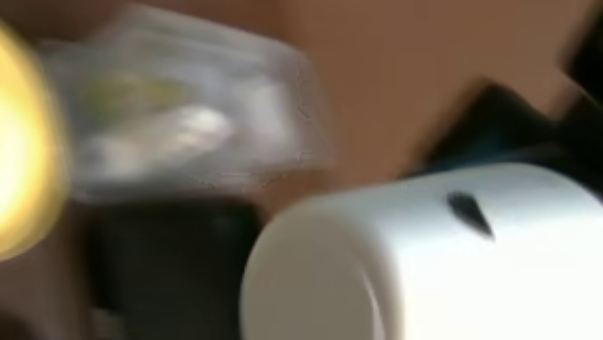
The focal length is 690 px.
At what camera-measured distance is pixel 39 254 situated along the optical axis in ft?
1.611

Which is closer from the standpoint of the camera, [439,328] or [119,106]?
[439,328]

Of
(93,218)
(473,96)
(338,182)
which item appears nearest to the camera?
(473,96)

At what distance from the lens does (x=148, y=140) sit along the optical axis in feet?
2.038

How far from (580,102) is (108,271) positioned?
380 millimetres

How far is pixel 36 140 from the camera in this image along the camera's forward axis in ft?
1.650

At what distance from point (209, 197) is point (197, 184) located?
1.22 inches

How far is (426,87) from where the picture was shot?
3.196 feet

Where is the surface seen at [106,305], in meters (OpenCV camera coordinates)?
(-0.157, 0.109, 0.535)

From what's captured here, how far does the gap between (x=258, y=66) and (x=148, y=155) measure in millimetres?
232

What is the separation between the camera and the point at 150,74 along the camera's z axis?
25.63 inches

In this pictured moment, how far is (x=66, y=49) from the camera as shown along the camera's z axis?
56.8cm

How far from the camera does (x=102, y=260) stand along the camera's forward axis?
0.536m

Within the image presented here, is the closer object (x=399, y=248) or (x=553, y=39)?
(x=399, y=248)

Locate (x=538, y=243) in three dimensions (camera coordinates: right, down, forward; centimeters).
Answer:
(5.8, 1.8, 18.4)

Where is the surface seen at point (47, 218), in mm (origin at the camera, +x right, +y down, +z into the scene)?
(-196, 38, 506)

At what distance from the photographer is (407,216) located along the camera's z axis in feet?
0.560

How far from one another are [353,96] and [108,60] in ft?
1.673

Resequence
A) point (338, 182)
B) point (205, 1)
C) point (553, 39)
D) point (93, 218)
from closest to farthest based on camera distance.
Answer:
point (93, 218) < point (205, 1) < point (553, 39) < point (338, 182)

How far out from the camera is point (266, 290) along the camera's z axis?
0.179m

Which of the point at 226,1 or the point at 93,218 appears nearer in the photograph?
the point at 93,218

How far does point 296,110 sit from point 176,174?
0.711 feet
